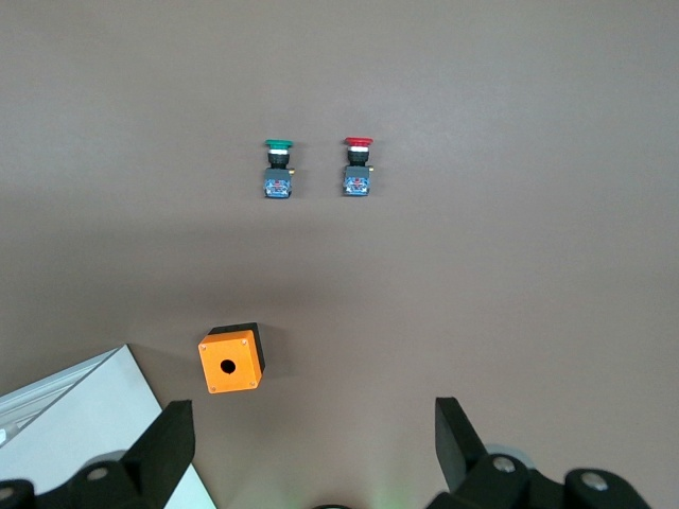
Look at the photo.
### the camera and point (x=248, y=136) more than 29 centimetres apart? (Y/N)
Y

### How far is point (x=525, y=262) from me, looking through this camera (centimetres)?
61.1

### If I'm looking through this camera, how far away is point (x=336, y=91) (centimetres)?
56.3

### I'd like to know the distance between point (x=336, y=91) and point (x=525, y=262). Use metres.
0.370

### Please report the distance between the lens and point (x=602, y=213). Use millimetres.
593

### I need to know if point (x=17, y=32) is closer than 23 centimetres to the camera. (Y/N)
N

